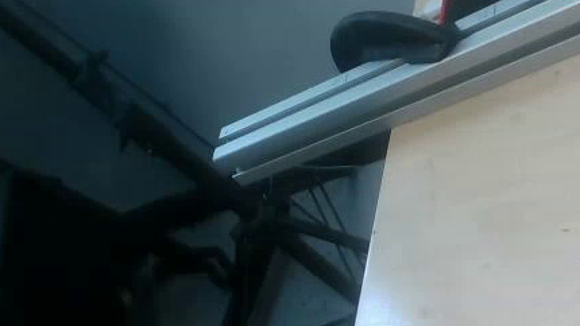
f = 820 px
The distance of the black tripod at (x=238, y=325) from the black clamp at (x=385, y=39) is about 1.311 meters.
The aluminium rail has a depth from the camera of 0.430 meters.
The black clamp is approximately 0.025 meters in width.
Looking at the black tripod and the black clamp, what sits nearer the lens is the black clamp.
